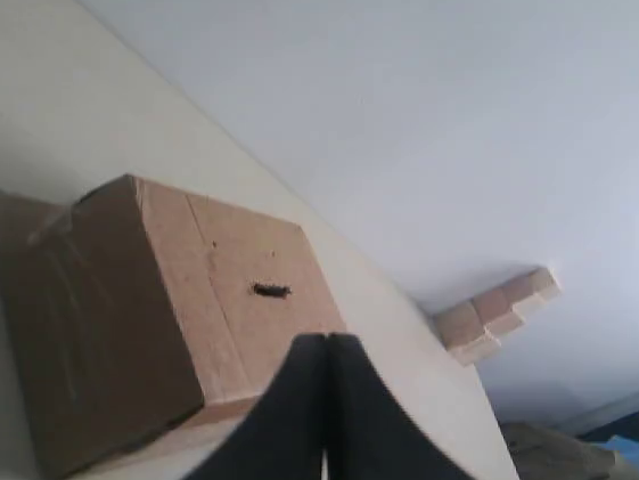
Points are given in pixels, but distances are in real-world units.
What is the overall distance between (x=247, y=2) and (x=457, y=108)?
0.998 feet

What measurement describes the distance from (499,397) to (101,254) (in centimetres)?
126.8

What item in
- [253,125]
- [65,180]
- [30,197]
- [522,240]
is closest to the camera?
[30,197]

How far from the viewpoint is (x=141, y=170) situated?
0.514m

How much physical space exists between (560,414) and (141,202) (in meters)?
1.514

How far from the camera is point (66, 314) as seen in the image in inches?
11.61

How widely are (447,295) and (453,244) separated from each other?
15.8 cm

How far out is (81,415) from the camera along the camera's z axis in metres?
0.280

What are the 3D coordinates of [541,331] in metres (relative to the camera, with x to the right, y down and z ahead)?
(0.467, 0.191, 1.187)

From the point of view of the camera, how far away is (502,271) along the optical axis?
103.6 centimetres

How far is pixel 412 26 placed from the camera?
2.111ft

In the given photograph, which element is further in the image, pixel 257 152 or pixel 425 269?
pixel 425 269

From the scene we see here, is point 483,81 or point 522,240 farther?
point 522,240

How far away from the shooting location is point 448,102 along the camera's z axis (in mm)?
728

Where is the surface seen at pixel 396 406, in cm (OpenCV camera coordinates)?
(1.2, 2.6, 8.8)

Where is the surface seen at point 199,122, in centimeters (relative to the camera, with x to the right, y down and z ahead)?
(-14.5, -14.2, 67.8)

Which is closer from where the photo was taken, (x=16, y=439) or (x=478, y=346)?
(x=16, y=439)

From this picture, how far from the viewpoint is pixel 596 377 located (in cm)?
141.0

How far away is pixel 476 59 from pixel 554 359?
0.851 metres

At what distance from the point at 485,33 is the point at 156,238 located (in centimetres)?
52.3

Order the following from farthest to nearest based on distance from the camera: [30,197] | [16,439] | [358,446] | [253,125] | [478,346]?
[478,346]
[253,125]
[30,197]
[16,439]
[358,446]

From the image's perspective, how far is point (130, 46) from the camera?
63.0cm

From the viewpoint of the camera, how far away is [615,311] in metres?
1.180
